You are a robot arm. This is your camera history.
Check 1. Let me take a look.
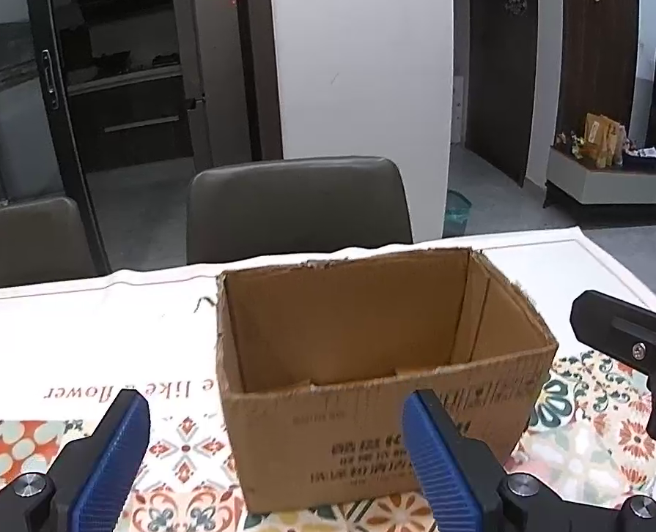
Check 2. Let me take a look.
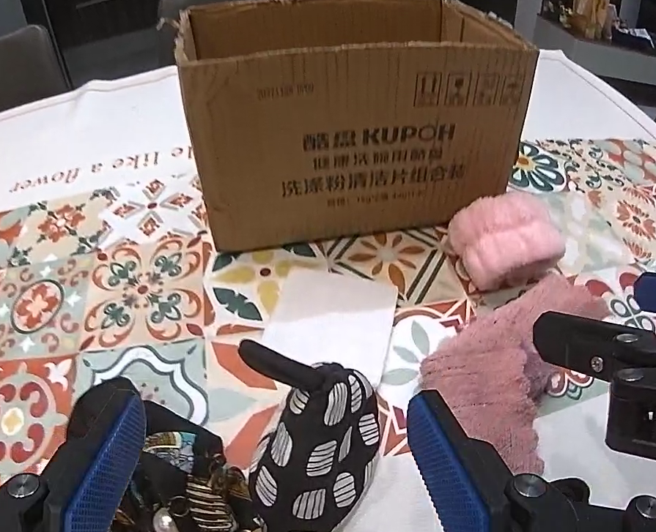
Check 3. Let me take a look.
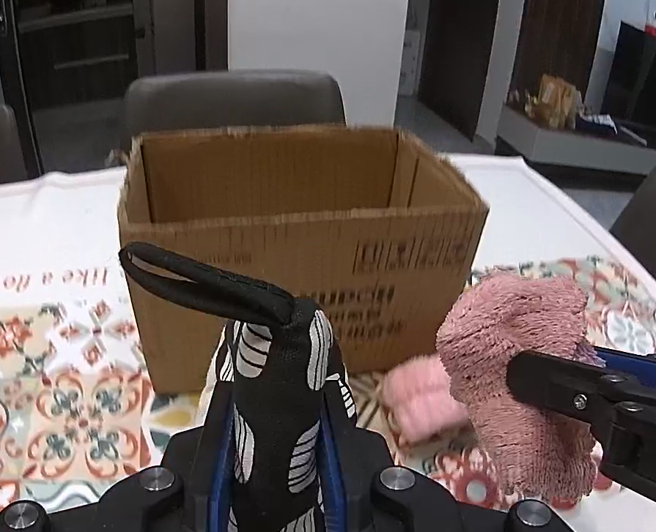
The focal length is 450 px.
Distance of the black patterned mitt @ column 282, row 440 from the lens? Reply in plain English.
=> 0.09 m from the camera.
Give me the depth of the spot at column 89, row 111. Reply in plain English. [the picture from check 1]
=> Close to 2.90 m.
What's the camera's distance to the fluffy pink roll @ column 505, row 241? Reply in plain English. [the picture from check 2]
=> The depth is 0.28 m.
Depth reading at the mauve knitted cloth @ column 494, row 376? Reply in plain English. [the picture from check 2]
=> Maybe 0.24 m.
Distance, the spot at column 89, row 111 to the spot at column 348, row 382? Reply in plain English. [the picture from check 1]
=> Approximately 3.30 m.
